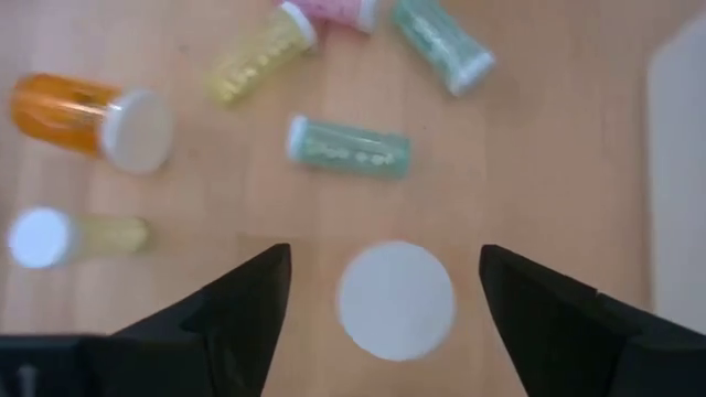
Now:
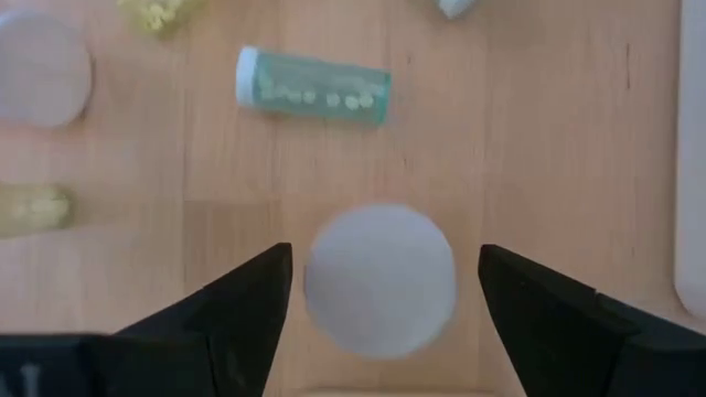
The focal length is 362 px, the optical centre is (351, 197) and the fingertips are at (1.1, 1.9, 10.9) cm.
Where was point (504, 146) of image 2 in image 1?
[498, 196]
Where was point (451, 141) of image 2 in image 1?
[456, 193]
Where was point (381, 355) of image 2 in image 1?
[392, 359]
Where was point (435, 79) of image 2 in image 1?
[445, 143]
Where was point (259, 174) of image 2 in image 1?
[301, 216]
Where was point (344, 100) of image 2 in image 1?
[371, 158]
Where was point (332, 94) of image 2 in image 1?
[362, 152]
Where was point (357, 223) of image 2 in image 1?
[377, 255]
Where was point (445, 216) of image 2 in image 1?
[447, 254]
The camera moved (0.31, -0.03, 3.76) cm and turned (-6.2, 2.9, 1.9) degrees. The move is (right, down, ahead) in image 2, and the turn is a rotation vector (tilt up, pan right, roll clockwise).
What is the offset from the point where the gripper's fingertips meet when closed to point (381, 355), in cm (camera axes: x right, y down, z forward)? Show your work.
Match in image 1: (392, 359)
Lens distortion: small
With the camera's turn undone = (392, 359) rotated by (6.2, -2.9, -1.9) degrees = (377, 312)
Parallax in y = 312 - 355 = -43 px
Pixels from centre = 312 - 197 = 115 px
Depth = (focal length * move down - pixels from centre * move ahead) / parallax = (362 * (-0.03) - 115 * 3.76) / (-43) = (-10.86 - 432.4) / (-43) = -443.26 / (-43) = 10.3 cm
Right of the camera = (x - centre x) * depth / focal length = (381 - 351) * 10.3 / 362 = 0.9 cm
Down from the camera = (y - centre y) * depth / focal length = (355 - 197) * 10.3 / 362 = 4.5 cm
Offset = (right, down, depth) - fingertips = (0.9, 4.5, 10.3) - (1.1, 1.9, 10.9) = (-0.2, 2.6, -0.6) cm
Would the fingertips close on that exact spot? no
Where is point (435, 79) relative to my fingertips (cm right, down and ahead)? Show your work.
Match in image 1: (445, 143)
Lens distortion: small
With the camera's turn undone = (445, 143) rotated by (6.2, -2.9, -1.9) degrees = (425, 100)
Parallax in y = 100 - 79 = 21 px
Pixels from centre = 100 - 197 = -97 px
Depth = (focal length * move down - pixels from centre * move ahead) / parallax = (362 * (-0.03) - (-97) * 3.76) / 21 = (-10.86 - (-364.72)) / 21 = 353.86 / 21 = 16.9 cm
Right of the camera = (x - centre x) * depth / focal length = (435 - 351) * 16.9 / 362 = 3.9 cm
Down from the camera = (y - centre y) * depth / focal length = (79 - 197) * 16.9 / 362 = -5.5 cm
Offset = (right, down, depth) - fingertips = (3.9, -5.5, 16.9) - (1.1, 1.9, 10.9) = (2.8, -7.4, 6.0) cm
Would the fingertips close on that exact spot? no
